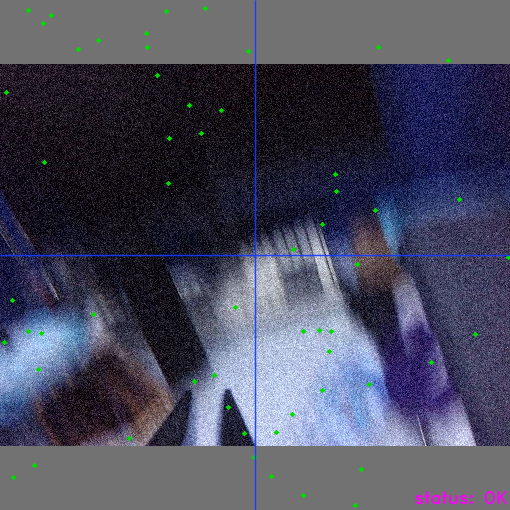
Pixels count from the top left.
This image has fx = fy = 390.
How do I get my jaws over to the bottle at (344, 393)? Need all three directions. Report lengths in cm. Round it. right 12, then down 31, then forward 23
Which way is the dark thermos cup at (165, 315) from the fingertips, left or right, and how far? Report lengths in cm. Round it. left 10
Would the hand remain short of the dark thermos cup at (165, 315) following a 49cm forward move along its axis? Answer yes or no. no
